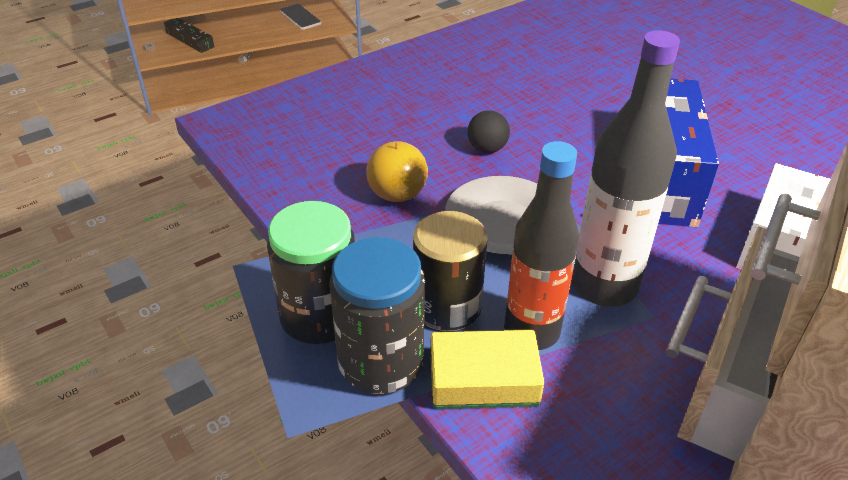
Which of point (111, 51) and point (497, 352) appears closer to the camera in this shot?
point (497, 352)

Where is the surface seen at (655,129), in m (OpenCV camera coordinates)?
(0.212, -0.101, 0.719)

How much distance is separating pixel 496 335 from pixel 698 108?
0.42 metres

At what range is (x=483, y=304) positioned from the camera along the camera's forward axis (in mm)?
858

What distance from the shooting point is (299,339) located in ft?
2.65

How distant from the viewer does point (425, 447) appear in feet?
4.86

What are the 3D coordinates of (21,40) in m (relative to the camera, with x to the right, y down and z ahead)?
(-1.331, -0.660, 2.601)

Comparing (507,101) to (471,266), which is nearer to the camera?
(471,266)

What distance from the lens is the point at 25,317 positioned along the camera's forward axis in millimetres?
1710

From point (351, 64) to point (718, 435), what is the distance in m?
0.79

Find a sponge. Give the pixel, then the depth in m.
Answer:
[485,369], 0.747 m

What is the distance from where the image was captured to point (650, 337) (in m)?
0.83

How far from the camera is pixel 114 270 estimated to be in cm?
181.8

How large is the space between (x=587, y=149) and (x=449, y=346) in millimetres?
427

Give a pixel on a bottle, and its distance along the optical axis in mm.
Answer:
(628, 183), 744 mm

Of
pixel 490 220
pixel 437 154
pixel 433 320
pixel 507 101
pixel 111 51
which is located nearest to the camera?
pixel 433 320

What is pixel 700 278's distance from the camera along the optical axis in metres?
0.79

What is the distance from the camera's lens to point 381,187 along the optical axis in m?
0.95

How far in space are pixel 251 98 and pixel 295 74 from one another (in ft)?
4.37
